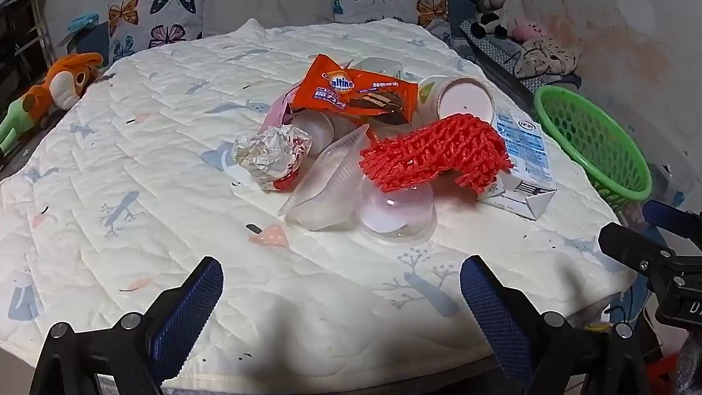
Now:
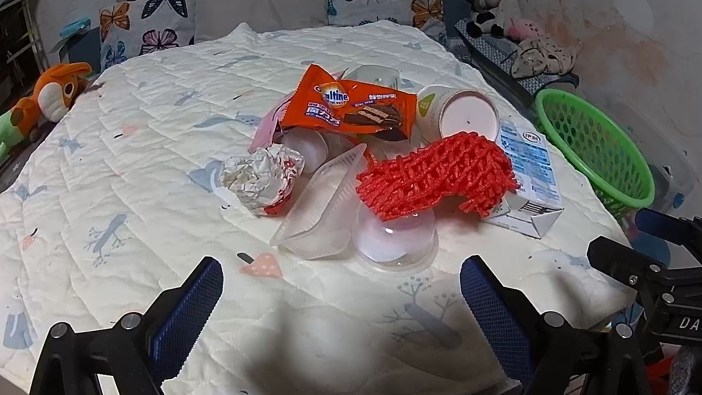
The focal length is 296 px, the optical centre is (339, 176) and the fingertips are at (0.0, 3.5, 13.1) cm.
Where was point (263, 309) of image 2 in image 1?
[271, 275]
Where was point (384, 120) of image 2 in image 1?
[387, 104]
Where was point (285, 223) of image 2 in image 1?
[292, 196]
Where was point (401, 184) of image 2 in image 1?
[401, 159]
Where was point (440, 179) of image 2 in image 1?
[437, 154]
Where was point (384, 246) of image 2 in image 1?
[385, 217]
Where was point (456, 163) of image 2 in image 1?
[451, 140]
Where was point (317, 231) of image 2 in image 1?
[322, 198]
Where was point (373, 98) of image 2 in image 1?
[377, 85]
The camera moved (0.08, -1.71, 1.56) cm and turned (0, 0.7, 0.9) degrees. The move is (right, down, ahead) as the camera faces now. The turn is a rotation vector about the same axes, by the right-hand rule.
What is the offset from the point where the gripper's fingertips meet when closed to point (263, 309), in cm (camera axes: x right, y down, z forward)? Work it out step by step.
In image 1: (271, 275)
Lens distortion: too large to triangulate
Depth by eye ≈ 17.0 cm
Right of the camera ≈ -4.8 cm
Down from the camera ≈ 8.5 cm
From the fingertips = (right, down, depth) − fingertips = (-4.8, 8.5, 17.0) − (0.0, 3.5, 13.1) = (-4.8, 5.0, 3.9) cm
Between the fingers? no
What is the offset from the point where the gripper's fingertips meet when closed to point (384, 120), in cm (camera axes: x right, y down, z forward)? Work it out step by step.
In image 1: (387, 104)
Lens distortion: small
Without the rotation = (387, 104) rotated by (0, -0.7, -0.9) degrees = (382, 103)
Shift in y = 103 − 120 = -17 px
Pixels from centre = 103 − 176 = -73 px
Depth = (focal length × move down − pixels from centre × move ahead) / shift = (296 × (-1.71) − (-73) × 1.56) / (-17) = (-506.16 − (-113.88)) / (-17) = -392.28 / (-17) = 23.1 cm
Right of the camera ≈ 3.6 cm
Down from the camera ≈ -4.5 cm
From the fingertips = (right, down, depth) − fingertips = (3.6, -4.5, 23.1) − (0.0, 3.5, 13.1) = (3.6, -8.0, 10.0) cm
Between the fingers? no
